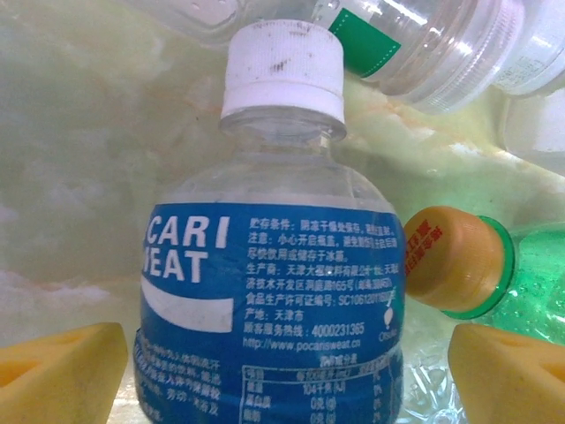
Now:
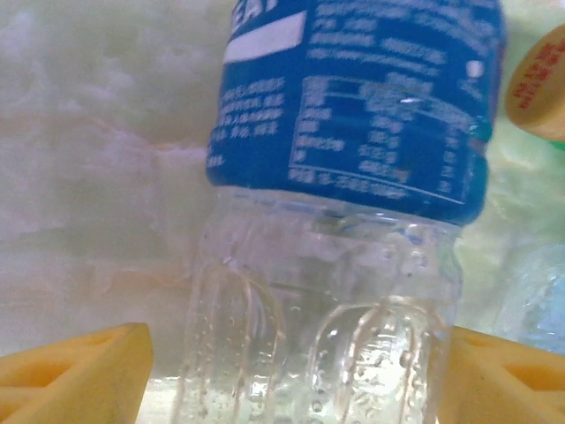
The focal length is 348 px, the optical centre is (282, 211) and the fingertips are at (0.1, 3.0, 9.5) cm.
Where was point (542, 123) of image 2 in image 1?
[425, 292]
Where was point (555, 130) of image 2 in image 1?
[439, 299]
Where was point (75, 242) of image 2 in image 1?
out of view
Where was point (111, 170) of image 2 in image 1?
out of view
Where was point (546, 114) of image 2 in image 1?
[429, 285]
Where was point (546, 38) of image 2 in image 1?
[423, 213]
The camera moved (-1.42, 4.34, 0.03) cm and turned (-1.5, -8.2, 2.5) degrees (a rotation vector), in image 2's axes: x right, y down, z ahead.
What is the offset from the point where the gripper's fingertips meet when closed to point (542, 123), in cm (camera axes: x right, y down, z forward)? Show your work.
Match in image 1: (425, 292)
Lens distortion: small
Corrected for the turn = (425, 292) rotated by (1.5, 8.2, -2.5) degrees = (490, 280)
Parallax in y = 280 - 123 = 157 px
Pixels from centre = 280 - 211 = 69 px
Depth = (focal length * move down - pixels from centre * move ahead) / parallax = (348 * 4.34 - 69 * 0.03) / 157 = (1510.32 - 2.07) / 157 = 1508.25 / 157 = 9.6 cm
Right of the camera = (x - centre x) * depth / focal length = (542 - 282) * 9.6 / 348 = 7.2 cm
Down from the camera = (y - centre y) * depth / focal length = (123 - 211) * 9.6 / 348 = -2.4 cm
Offset = (right, down, depth) - fingertips = (7.2, -2.4, 9.6) - (0.1, 3.0, 9.5) = (7.1, -5.4, 0.1) cm
Is that point where the fingertips would close? no
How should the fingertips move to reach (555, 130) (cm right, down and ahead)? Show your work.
Match in image 1: (439, 299)
Lens distortion: small
Corrected for the turn = (439, 299) rotated by (1.5, 8.2, -2.5) degrees = (506, 287)
Parallax in y = 287 - 130 = 157 px
Pixels from centre = 287 - 211 = 76 px
Depth = (focal length * move down - pixels from centre * move ahead) / parallax = (348 * 4.34 - 76 * 0.03) / 157 = (1510.32 - 2.28) / 157 = 1508.04 / 157 = 9.6 cm
Right of the camera ~ 7.7 cm
Down from the camera ~ -2.3 cm
Offset = (right, down, depth) - fingertips = (7.7, -2.3, 9.6) - (0.1, 3.0, 9.5) = (7.6, -5.3, 0.1) cm
Is that point where the fingertips would close? no
